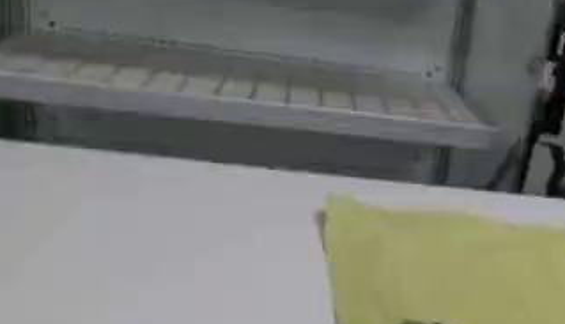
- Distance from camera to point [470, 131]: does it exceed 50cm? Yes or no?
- Yes.
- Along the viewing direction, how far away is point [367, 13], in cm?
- 126.0cm, roughly.
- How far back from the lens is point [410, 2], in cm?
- 124.6cm, roughly.
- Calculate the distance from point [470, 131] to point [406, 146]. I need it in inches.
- My estimate is 14.8in.
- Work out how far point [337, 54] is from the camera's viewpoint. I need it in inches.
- It's 50.8in away.
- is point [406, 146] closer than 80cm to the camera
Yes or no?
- No.
